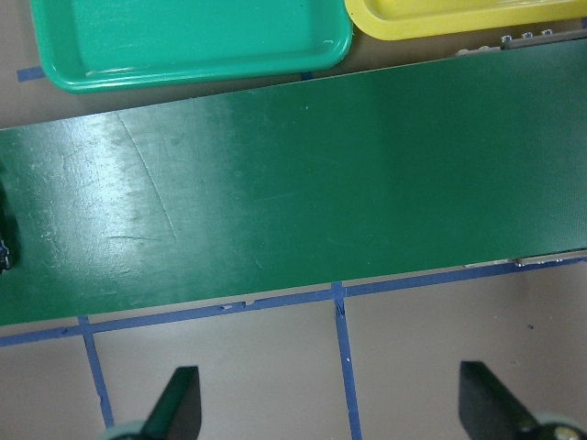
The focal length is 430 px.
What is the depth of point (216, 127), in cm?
30.9
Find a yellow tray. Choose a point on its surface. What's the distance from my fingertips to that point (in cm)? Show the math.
Where the fingertips would meet: at (326, 373), depth ≈ 16.0 cm
Yellow tray: at (383, 18), depth ≈ 33.4 cm
Forward = object depth - fingertip depth = 33.4 - 16.0 = 17.4 cm
Right of the fingertips ≈ 5.8 cm
Down from the fingertips ≈ -21.6 cm
Distance = sqrt(forward^2 + right^2 + down^2) = sqrt(17.4^2 + 5.8^2 + (-21.6)^2) = 28.3 cm
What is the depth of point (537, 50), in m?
0.295
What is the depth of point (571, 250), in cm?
31.7
